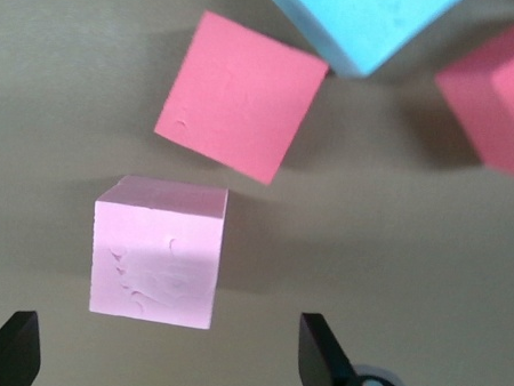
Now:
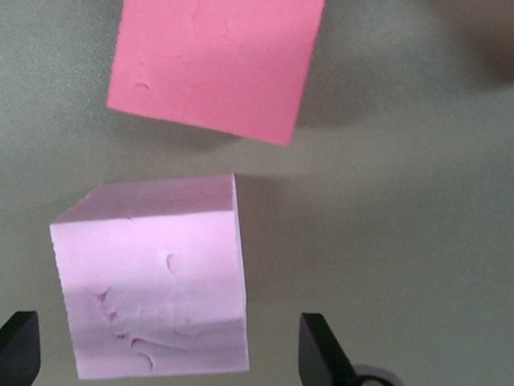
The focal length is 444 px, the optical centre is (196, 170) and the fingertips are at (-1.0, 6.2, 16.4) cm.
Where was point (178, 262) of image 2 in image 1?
[177, 245]
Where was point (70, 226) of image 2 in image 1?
[109, 204]
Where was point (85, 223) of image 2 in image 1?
[119, 204]
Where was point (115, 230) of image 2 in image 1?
[139, 214]
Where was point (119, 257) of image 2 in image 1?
[138, 233]
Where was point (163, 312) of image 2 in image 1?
[159, 277]
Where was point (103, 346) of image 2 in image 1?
[111, 291]
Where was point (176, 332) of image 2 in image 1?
[164, 293]
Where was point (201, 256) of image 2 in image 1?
[194, 245]
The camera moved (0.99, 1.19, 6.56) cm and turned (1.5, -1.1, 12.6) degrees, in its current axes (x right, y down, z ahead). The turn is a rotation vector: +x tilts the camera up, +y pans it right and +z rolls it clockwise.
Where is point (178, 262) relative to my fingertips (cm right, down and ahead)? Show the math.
Match in image 1: (177, 245)
Lens distortion: small
Corrected for the turn = (177, 245) rotated by (-1.5, 1.1, -12.6) degrees = (204, 258)
Shift in x = 204 - 178 = 26 px
Pixels from centre = 204 - 196 = 8 px
Depth = (focal length * move right - pixels from centre * move ahead) / shift = (444 * 0.99 - 8 * 6.56) / 26 = (439.56 - 52.48) / 26 = 387.08 / 26 = 14.9 cm
Right of the camera = (x - centre x) * depth / focal length = (178 - 196) * 14.9 / 444 = -0.6 cm
Down from the camera = (y - centre y) * depth / focal length = (262 - 170) * 14.9 / 444 = 3.1 cm
Offset = (right, down, depth) - fingertips = (-0.6, 3.1, 14.9) - (-1.0, 6.2, 16.4) = (0.4, -3.1, -1.5) cm
Between the fingers? no
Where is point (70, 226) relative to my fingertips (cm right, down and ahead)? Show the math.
Match in image 1: (109, 204)
Lens distortion: small
Corrected for the turn = (109, 204) rotated by (-1.5, 1.1, -12.6) degrees = (128, 233)
Shift in x = 128 - 70 = 58 px
Pixels from centre = 128 - 196 = -68 px
Depth = (focal length * move right - pixels from centre * move ahead) / shift = (444 * 0.99 - (-68) * 6.56) / 58 = (439.56 - (-446.08)) / 58 = 885.64 / 58 = 15.3 cm
Right of the camera = (x - centre x) * depth / focal length = (70 - 196) * 15.3 / 444 = -4.3 cm
Down from the camera = (y - centre y) * depth / focal length = (226 - 170) * 15.3 / 444 = 1.9 cm
Offset = (right, down, depth) - fingertips = (-4.3, 1.9, 15.3) - (-1.0, 6.2, 16.4) = (-3.3, -4.3, -1.1) cm
Between the fingers? no
